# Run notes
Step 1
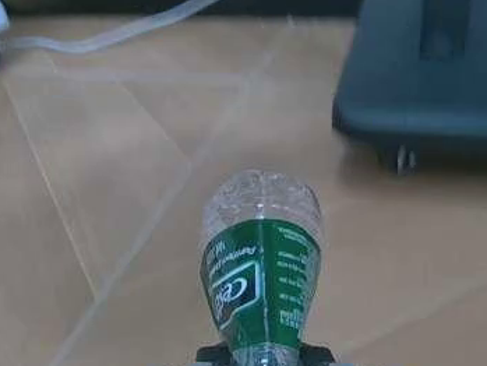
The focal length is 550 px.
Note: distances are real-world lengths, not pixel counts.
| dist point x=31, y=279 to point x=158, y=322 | 13 centimeters |
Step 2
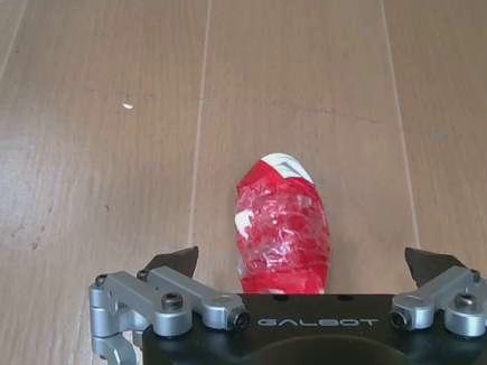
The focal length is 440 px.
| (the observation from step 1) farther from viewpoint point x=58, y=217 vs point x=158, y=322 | point x=58, y=217 |
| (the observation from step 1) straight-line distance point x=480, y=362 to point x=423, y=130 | 18 centimeters |
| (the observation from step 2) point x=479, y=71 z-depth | 31 centimeters |
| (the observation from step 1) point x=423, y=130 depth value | 43 centimeters |
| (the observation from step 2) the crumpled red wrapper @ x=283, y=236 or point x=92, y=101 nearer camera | the crumpled red wrapper @ x=283, y=236 |
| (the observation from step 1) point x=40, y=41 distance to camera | 93 centimeters |
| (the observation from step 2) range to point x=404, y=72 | 31 centimeters |
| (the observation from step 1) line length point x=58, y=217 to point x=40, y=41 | 52 centimeters |
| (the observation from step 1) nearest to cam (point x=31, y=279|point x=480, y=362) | point x=480, y=362 |
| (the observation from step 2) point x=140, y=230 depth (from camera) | 27 centimeters |
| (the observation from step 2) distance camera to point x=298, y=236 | 20 centimeters |
